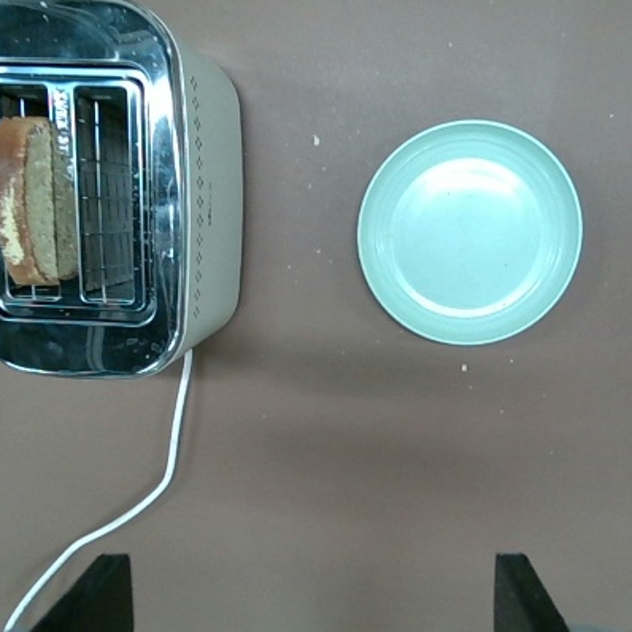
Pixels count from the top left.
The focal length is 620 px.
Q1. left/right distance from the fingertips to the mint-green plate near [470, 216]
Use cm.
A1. 11.5 centimeters to the right

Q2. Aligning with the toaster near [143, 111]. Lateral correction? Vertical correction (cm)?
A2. 12.4 centimeters to the left; 18.2 centimeters up

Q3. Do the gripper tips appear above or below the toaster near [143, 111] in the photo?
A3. below

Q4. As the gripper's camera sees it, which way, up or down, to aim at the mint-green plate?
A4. up

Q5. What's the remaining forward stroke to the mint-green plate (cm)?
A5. approx. 40.9 centimeters

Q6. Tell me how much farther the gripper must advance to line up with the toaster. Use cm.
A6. approx. 24.0 centimeters

